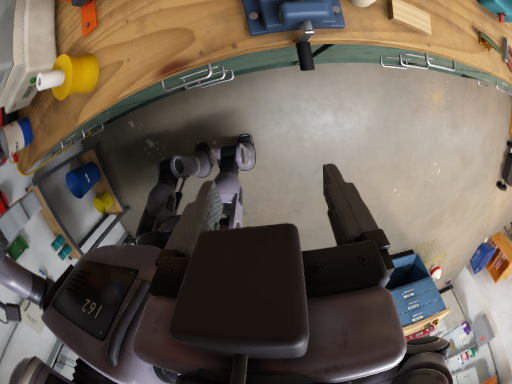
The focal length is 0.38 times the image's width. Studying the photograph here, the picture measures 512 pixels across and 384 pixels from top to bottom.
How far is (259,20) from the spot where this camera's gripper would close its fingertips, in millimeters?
255

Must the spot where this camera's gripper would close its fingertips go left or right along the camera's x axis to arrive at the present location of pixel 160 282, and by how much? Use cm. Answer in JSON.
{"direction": "left", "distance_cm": 5.1}

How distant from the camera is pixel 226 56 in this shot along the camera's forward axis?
268 millimetres

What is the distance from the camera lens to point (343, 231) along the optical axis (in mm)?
100

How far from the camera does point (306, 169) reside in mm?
1286

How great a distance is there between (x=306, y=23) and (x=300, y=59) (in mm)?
67

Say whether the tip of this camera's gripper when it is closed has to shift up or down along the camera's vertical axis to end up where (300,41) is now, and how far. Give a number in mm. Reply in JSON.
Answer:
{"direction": "up", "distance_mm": 210}

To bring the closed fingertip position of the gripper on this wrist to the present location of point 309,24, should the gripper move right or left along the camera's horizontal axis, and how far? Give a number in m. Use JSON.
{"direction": "right", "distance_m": 0.054}

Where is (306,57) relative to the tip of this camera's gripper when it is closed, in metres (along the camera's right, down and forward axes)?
(0.062, -0.190, 0.071)

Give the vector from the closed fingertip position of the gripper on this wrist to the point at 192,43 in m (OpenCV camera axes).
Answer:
(-0.115, -0.239, 0.085)

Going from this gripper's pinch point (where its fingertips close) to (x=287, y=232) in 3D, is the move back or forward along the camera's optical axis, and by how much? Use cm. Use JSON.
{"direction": "back", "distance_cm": 10.6}

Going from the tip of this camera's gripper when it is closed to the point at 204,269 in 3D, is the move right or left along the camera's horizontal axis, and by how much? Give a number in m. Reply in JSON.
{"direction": "left", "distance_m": 0.025}

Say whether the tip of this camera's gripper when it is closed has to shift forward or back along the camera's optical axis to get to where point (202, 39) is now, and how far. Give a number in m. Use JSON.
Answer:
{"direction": "forward", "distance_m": 0.082}

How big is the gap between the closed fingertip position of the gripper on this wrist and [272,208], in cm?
132.6

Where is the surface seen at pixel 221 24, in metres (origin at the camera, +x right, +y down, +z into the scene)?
(-0.055, -0.265, 0.225)

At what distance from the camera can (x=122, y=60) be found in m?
0.252

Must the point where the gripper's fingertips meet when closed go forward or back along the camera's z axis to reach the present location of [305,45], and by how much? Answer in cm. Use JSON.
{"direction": "forward", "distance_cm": 6.2}

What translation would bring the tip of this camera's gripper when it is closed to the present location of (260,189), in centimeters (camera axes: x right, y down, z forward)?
(2.1, -1.3, 123.7)

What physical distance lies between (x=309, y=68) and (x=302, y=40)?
0.044 m

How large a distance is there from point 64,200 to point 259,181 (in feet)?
5.501
